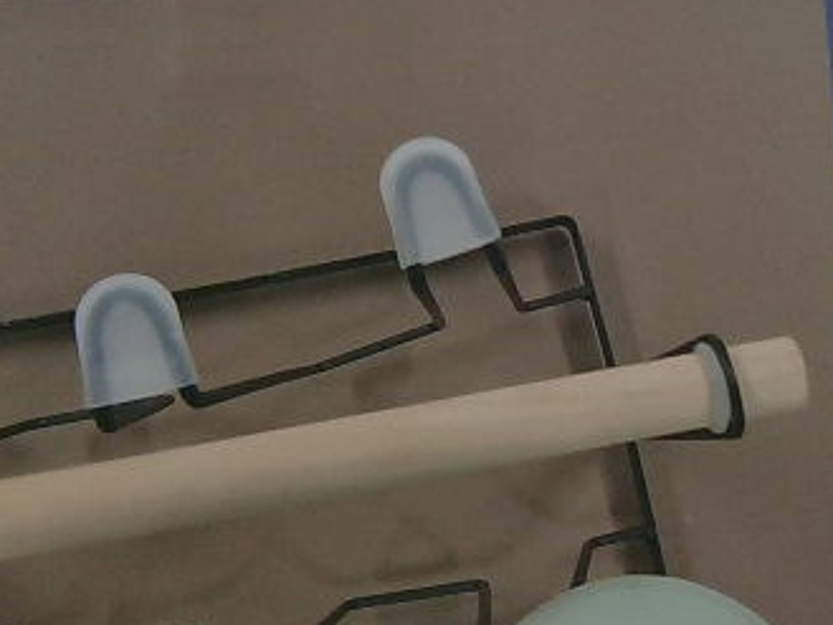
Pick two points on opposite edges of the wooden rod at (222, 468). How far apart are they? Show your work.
True size: about 1.3 cm
Edge pixels: (217, 440), (232, 518)
Apparent size = sqrt((232 - 217)^2 + (518 - 440)^2) = 79 px
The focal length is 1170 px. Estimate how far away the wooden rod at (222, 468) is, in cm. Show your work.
Distance from the camera = focal length * true size / apparent size = 1170 * 1.3 / 79 = 19.3 cm
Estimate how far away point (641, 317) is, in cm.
39.4
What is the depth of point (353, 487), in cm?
20.4
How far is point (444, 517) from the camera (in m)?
0.374
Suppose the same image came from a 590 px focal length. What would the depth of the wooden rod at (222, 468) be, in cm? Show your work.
Distance from the camera = focal length * true size / apparent size = 590 * 1.3 / 79 = 9.7 cm
